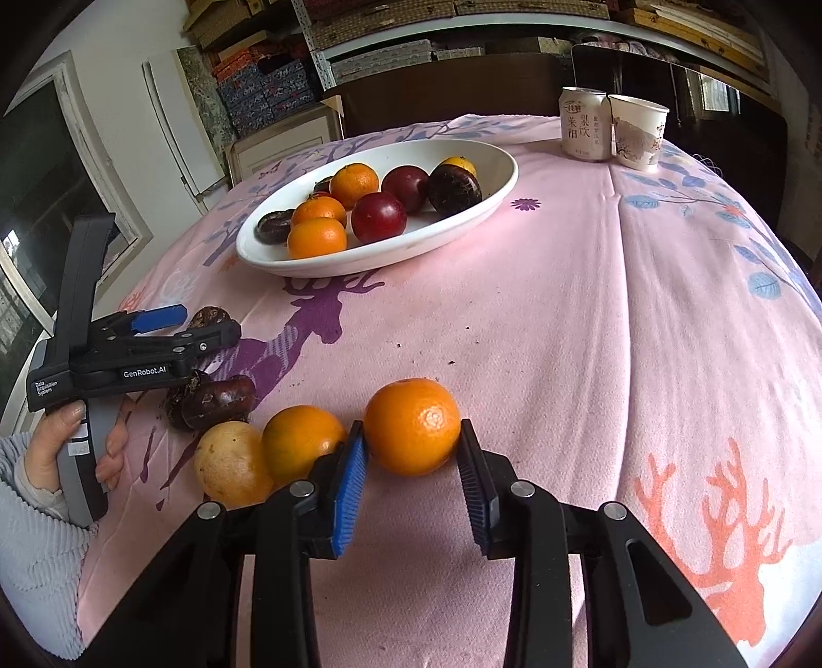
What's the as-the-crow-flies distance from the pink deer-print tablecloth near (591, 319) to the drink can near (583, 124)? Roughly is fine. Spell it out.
two hundred seventy-five millimetres
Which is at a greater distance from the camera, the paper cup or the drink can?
the drink can
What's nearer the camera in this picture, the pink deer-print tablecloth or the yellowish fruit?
the yellowish fruit
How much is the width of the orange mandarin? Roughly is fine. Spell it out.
thirty-four millimetres
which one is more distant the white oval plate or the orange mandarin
the white oval plate
